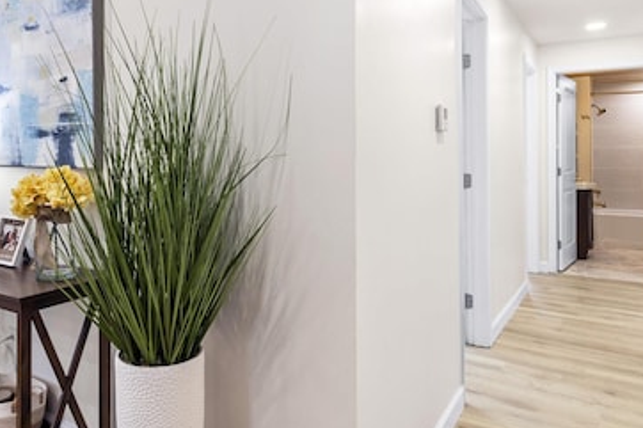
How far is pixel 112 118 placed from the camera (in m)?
1.83

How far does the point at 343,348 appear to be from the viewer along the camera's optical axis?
1545mm

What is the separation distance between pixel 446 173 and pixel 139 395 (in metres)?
1.53

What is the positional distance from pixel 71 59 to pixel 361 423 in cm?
161

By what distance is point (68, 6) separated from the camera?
6.29 feet

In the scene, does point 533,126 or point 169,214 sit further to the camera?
point 533,126

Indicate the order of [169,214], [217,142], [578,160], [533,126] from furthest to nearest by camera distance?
[578,160] → [533,126] → [217,142] → [169,214]

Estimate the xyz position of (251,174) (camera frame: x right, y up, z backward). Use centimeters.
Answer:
(-22, 12, -161)

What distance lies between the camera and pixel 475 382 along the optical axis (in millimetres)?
3068

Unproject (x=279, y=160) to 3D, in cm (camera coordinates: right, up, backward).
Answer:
(-13, 16, -157)

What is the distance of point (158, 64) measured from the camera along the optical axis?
1.64 meters

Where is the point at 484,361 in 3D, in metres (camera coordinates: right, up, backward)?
(0.89, -0.82, -3.37)

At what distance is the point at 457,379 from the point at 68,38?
2.26m

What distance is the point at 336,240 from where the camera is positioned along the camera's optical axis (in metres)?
1.52

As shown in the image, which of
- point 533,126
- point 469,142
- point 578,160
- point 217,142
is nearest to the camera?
point 217,142

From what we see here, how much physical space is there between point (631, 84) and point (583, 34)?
127 inches

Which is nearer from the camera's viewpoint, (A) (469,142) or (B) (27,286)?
(B) (27,286)

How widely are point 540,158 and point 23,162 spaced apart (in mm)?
4627

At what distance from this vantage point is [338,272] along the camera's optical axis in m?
1.53

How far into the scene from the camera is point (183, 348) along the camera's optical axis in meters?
1.47

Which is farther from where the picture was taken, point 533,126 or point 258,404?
point 533,126

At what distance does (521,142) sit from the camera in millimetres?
4441

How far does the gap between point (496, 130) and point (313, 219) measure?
2.36 meters
